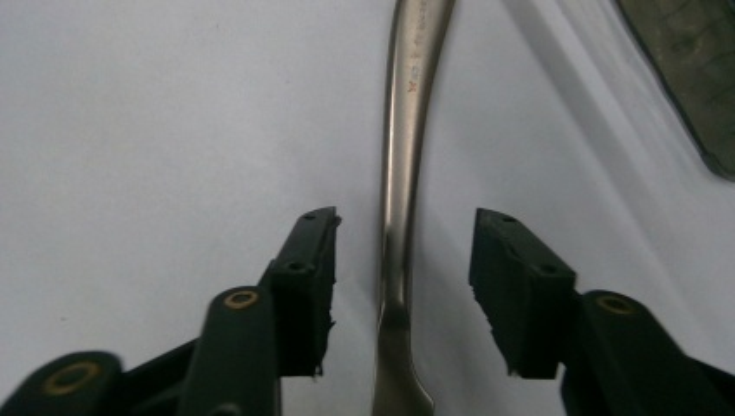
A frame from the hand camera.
Depth estimate for the metal handle at <408, 174>, please. [centimetres] Just the number.
12

Tell me the distance from the viewpoint to point <656, 278>. [centimetres] Just the number.
12

Work out how far point <697, 58> is from the camera's viewpoint. [centimetres] Just the number.
11

Tell me the distance between the metal handle at <408, 174> and point <595, 174>. [centimetres] Just the number.
6

Where along the depth axis is point <26, 68>, counting from the camera, in centimetres? Just the number.
12

Report the depth value at point <595, 174>. [centimetres] Just the number.
12

Depth of point <290, 111> from the viewer, in centimetres? Just the number.
12

